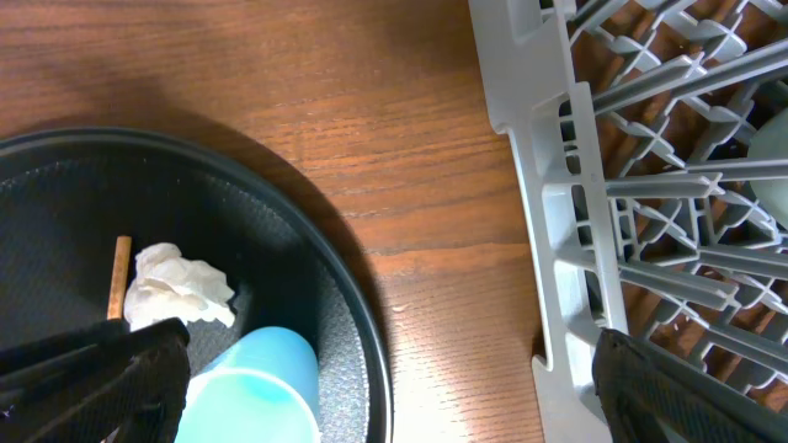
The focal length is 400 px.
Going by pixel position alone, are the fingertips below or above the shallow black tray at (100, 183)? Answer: Below.
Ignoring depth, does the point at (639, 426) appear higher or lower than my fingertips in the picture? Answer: Lower.
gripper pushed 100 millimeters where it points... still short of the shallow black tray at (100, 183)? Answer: Yes.
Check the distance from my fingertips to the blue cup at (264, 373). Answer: Approximately 11.2 centimeters.
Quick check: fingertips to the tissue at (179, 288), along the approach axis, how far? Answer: Approximately 12.6 centimeters.
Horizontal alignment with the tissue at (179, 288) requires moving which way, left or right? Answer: Left.
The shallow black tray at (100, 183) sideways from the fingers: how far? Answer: 19.2 centimeters left.
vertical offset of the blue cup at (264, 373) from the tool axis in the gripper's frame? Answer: 6.9 centimeters down.
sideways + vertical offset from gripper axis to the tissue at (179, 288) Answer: 12.7 centimeters left, then 6.5 centimeters down.
